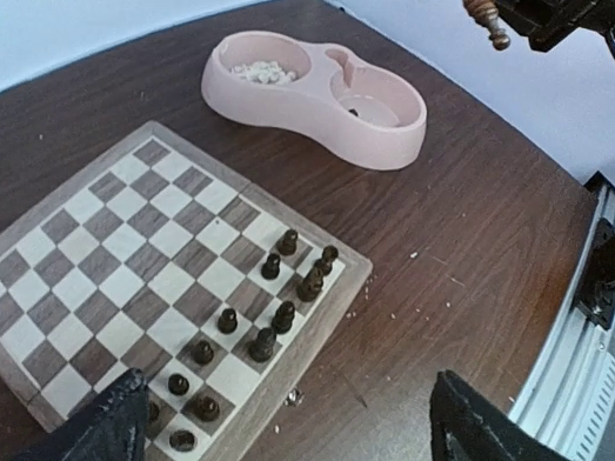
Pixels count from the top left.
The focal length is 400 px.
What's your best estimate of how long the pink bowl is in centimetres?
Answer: 28.5 cm.
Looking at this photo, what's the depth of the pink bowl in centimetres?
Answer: 47.1 cm.
